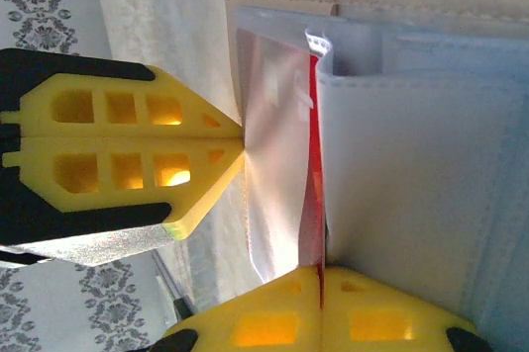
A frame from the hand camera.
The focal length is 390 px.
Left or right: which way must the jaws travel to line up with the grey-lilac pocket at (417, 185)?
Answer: Right
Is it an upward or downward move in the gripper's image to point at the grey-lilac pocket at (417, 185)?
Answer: Up
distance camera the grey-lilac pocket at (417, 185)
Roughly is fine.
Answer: About 7 centimetres
